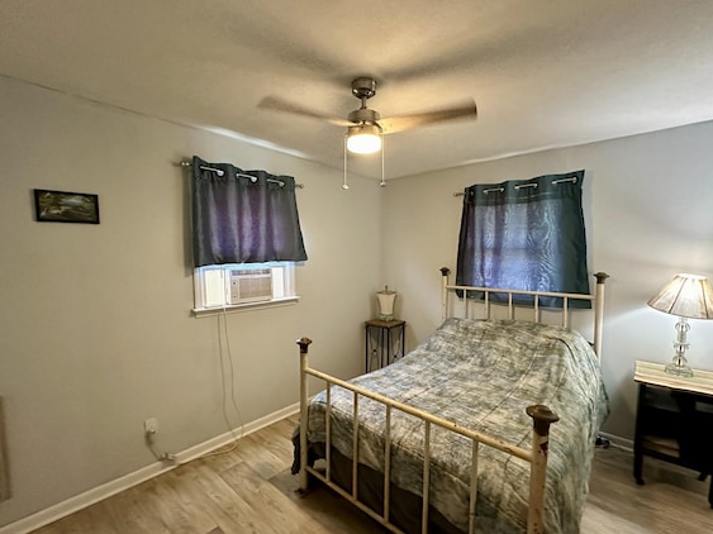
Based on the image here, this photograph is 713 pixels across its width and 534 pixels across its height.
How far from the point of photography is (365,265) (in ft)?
12.6

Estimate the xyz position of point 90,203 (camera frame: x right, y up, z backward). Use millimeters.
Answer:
(-1552, 369, -1946)

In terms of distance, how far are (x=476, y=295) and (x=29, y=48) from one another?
3.35 meters

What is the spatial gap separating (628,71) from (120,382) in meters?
3.30

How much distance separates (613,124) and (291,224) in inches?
97.4

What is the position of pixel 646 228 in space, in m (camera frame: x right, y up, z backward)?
(2.14, 0.28, -2.49)

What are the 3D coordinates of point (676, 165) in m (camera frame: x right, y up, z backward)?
(2.24, 0.71, -2.38)

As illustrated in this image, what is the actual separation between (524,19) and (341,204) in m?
2.37

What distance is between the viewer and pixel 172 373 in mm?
2315

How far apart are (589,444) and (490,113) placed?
204cm

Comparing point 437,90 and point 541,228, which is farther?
point 541,228

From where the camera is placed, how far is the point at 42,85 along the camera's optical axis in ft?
5.88

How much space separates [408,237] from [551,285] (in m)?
1.52

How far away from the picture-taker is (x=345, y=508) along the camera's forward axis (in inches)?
75.5

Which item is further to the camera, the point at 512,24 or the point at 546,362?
the point at 546,362

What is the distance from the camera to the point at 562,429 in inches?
64.0

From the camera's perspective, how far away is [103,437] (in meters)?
2.00

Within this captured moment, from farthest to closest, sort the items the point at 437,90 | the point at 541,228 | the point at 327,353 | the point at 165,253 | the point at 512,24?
1. the point at 327,353
2. the point at 541,228
3. the point at 165,253
4. the point at 437,90
5. the point at 512,24

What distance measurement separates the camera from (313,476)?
2077 mm

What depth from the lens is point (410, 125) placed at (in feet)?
5.78

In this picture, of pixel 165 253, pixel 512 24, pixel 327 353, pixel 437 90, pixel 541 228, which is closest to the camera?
pixel 512 24

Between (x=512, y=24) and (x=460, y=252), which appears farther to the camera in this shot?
(x=460, y=252)

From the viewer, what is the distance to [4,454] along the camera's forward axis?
1653mm
